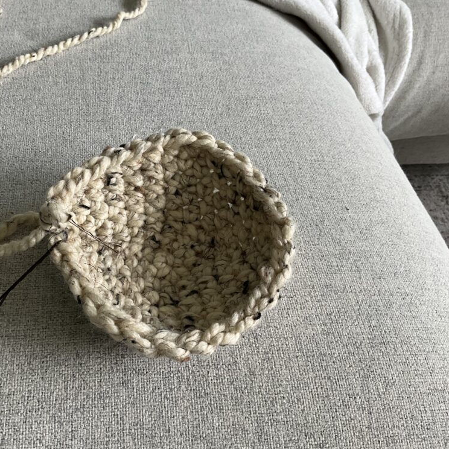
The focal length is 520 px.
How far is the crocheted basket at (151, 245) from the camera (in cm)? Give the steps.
Edge pixels: (39, 216), (289, 216)
Actual size ≈ 12.8 cm
Apparent size = 289 − 39 = 250 px
Distance from the camera = focal length × actual size / apparent size = 520 × 12.8 / 250 = 26.6 cm
